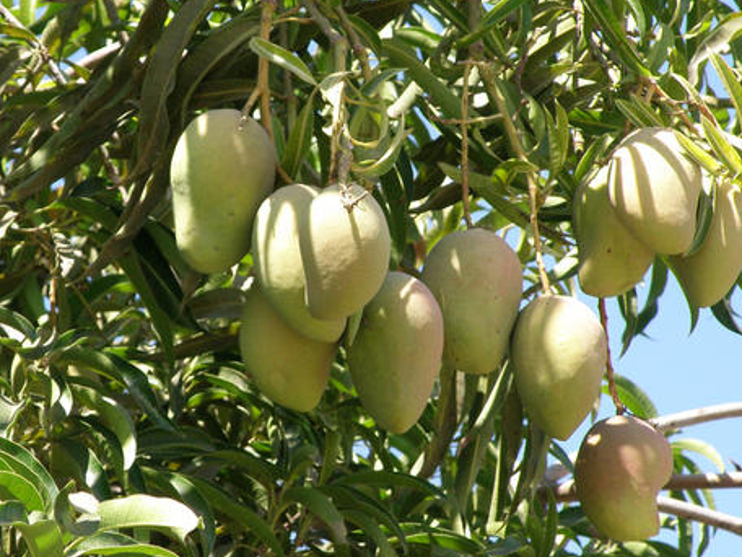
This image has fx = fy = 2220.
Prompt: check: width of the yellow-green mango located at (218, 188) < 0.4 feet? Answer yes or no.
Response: Yes.

